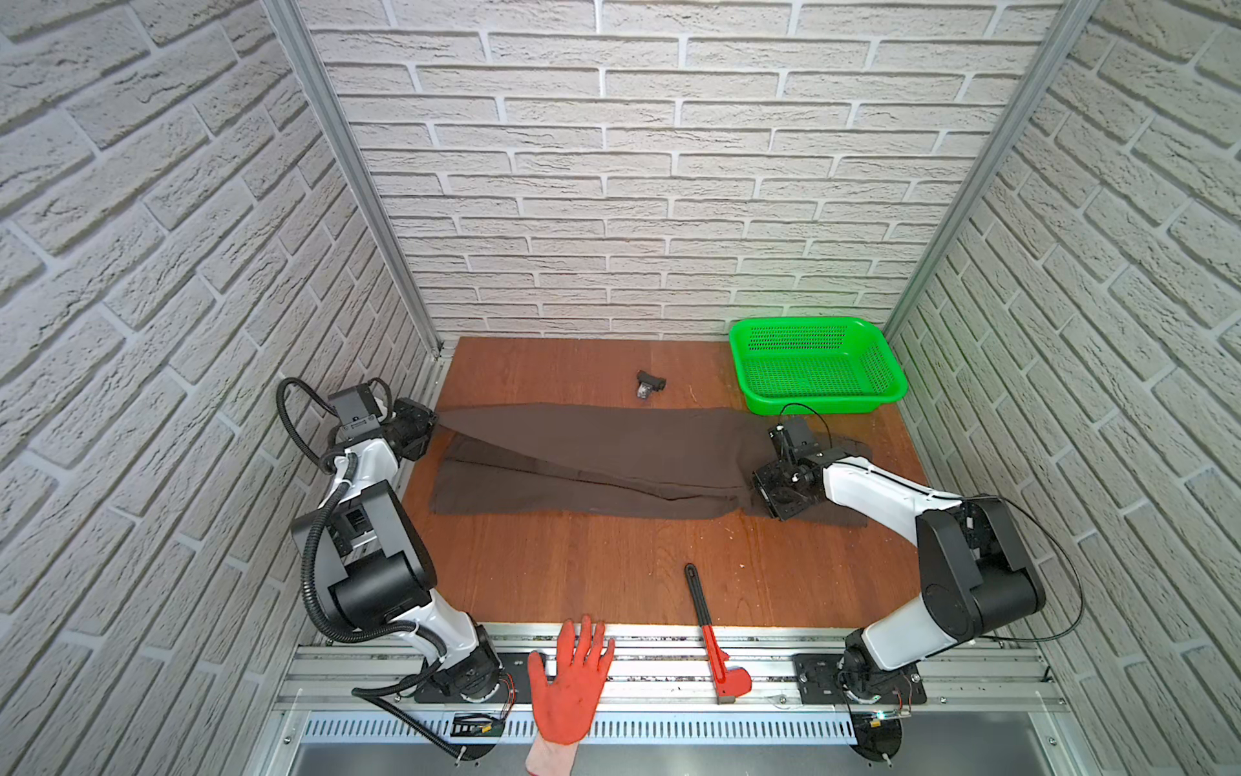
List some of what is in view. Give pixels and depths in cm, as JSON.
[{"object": "green plastic basket", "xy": [837, 365], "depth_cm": 121.9}, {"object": "red black pipe wrench", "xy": [729, 683], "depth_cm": 74.3}, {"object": "red work glove", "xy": [572, 699], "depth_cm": 71.8}, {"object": "small black clamp part", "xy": [646, 383], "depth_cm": 113.7}]
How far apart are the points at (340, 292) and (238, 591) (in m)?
0.517
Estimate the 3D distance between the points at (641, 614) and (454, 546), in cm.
37.7
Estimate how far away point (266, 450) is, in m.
0.702
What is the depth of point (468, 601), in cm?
83.0
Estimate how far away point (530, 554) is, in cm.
88.7
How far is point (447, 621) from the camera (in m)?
0.569
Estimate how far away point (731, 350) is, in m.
1.120
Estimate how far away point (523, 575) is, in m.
0.862
